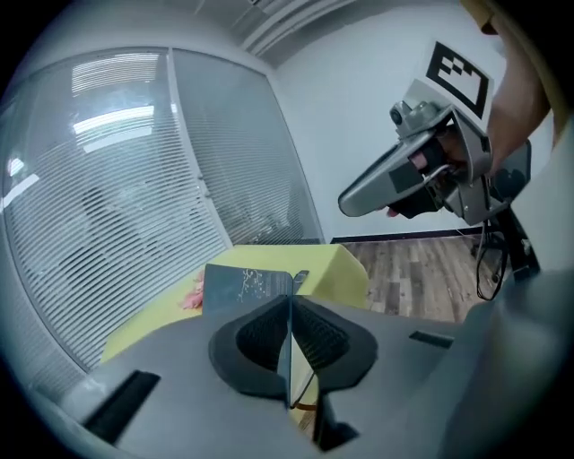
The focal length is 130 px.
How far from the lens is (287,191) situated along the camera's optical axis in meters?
1.17

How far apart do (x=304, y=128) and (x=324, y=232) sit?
1.21 m

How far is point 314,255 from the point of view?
350 mm

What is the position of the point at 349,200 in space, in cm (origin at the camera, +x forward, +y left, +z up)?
(11.5, -5.5, 2.6)

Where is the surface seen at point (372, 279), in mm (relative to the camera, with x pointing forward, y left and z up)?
(997, -713, -421)

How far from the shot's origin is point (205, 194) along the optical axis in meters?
0.63

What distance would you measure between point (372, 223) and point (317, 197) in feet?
2.19

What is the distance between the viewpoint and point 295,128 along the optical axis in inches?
49.87

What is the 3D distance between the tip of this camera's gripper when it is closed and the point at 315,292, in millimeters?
156

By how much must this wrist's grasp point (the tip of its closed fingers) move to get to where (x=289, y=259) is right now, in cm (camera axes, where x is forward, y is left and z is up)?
(27.0, 0.5, -3.3)

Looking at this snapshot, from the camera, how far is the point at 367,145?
1.05m

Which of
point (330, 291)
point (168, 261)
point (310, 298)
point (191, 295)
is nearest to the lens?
point (310, 298)

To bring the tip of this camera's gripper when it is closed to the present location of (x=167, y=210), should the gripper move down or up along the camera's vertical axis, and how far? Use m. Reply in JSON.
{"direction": "up", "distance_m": 0.140}

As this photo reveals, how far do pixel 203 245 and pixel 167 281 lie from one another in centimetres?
24.1

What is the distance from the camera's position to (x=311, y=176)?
4.615 feet

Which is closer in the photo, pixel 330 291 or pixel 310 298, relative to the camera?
pixel 310 298

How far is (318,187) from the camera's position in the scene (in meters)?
1.43

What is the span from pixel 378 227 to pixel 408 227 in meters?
0.32

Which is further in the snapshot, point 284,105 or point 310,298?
point 284,105

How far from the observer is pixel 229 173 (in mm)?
756

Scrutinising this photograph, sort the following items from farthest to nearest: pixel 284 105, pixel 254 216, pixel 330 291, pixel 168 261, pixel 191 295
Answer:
pixel 284 105
pixel 254 216
pixel 168 261
pixel 191 295
pixel 330 291

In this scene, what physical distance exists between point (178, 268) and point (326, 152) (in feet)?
4.96

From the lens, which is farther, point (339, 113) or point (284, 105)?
point (284, 105)

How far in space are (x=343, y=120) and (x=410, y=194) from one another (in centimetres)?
149.0

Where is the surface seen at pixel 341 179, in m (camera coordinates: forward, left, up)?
(1.298, -0.548, 0.515)

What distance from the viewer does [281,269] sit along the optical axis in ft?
1.13

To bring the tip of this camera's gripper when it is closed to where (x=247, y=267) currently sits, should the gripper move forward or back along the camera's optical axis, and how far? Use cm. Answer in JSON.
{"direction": "forward", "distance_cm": 30.9}
